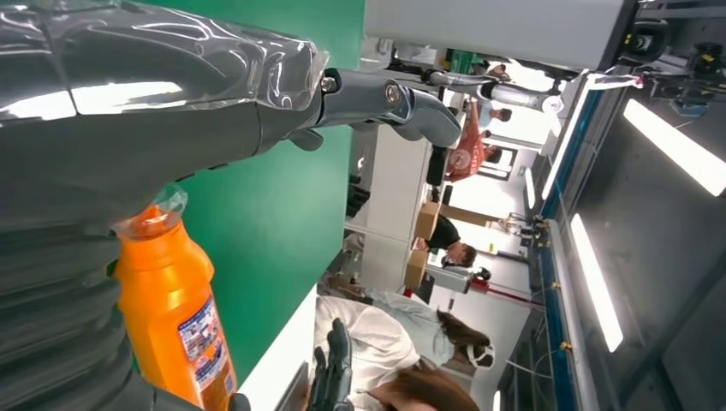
> Say the depth of the spot at (164,201). In m, please. A rough figure will do. Reply in plain English.
0.30 m from the camera.
